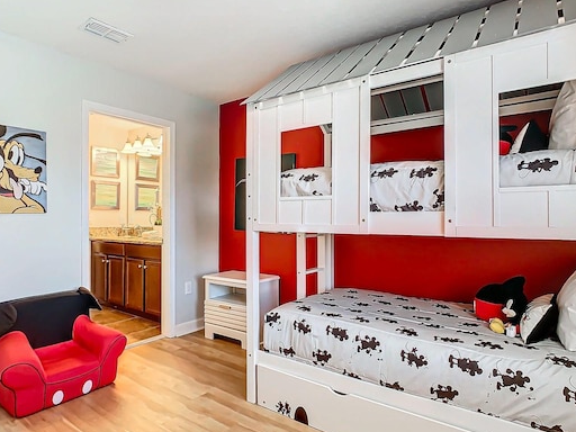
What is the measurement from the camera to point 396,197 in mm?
1950

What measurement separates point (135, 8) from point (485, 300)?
2676 millimetres

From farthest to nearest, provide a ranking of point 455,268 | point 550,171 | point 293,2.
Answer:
point 455,268, point 293,2, point 550,171

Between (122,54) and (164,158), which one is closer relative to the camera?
(122,54)

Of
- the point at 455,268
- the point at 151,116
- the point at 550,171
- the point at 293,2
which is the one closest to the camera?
the point at 550,171

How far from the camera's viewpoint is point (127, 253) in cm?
419

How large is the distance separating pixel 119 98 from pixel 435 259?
2.90 meters

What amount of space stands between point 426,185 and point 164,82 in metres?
2.67

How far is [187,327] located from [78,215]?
159 centimetres

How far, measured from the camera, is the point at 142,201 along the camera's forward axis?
5244 millimetres

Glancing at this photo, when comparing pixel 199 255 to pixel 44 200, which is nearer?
pixel 44 200

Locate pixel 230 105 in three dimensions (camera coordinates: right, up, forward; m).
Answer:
(-0.64, 1.21, 4.03)

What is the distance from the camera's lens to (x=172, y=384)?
2.62 m

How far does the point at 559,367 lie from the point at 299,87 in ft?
6.22

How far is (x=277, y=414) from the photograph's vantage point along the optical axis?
2.23 metres

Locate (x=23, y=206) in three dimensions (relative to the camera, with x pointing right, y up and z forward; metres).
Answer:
(-1.89, 0.07, 2.57)

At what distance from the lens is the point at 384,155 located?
2863mm

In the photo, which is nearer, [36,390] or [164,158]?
[36,390]

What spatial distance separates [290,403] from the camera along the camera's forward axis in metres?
2.19

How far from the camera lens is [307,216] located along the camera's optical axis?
87.5 inches

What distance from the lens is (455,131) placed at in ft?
5.82

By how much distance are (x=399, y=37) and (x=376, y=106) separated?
506 millimetres

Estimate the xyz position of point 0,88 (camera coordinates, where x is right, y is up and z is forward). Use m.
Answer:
(-1.98, 0.88, 2.48)
